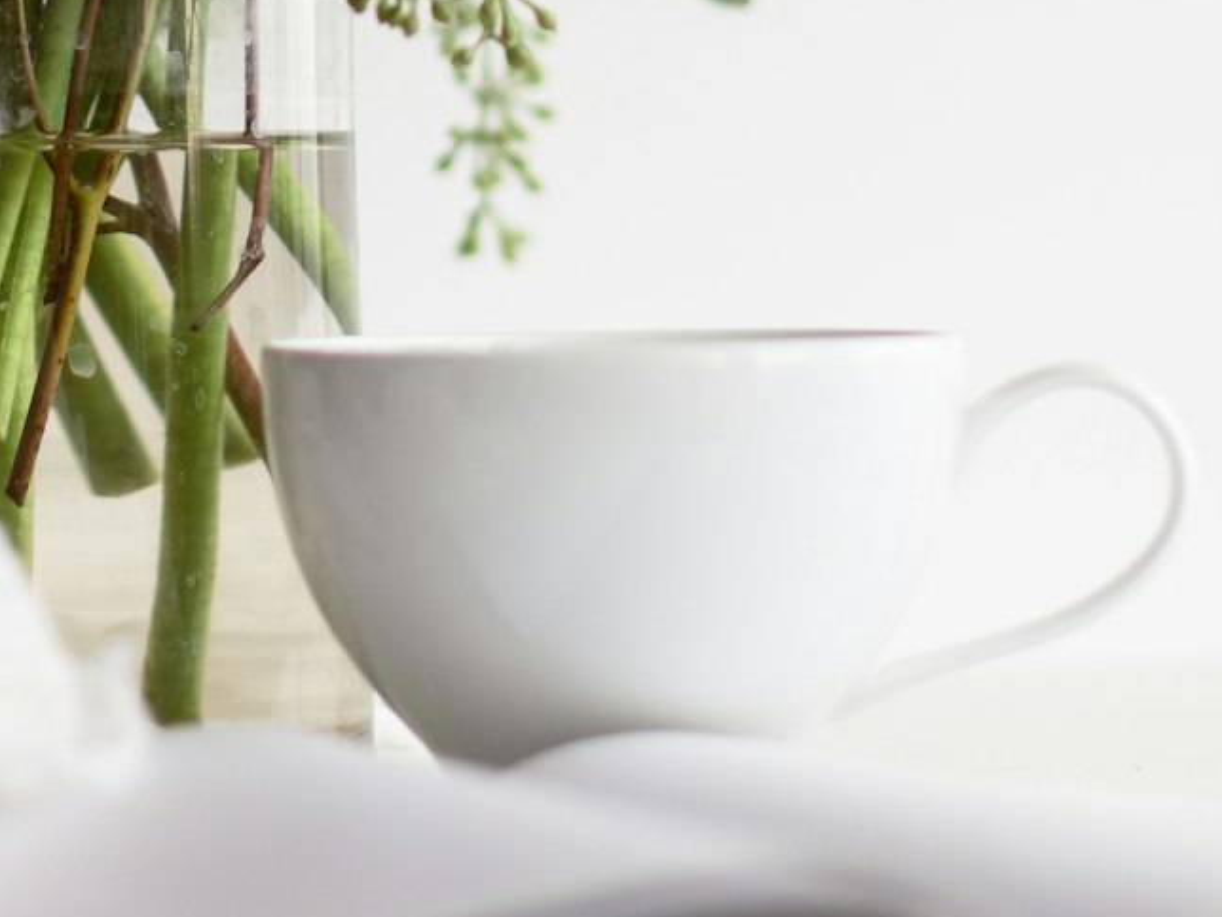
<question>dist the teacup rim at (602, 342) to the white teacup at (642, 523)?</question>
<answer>6.9 cm</answer>
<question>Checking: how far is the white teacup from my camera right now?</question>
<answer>53.0 cm</answer>
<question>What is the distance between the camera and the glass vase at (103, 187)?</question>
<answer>59.4 cm</answer>
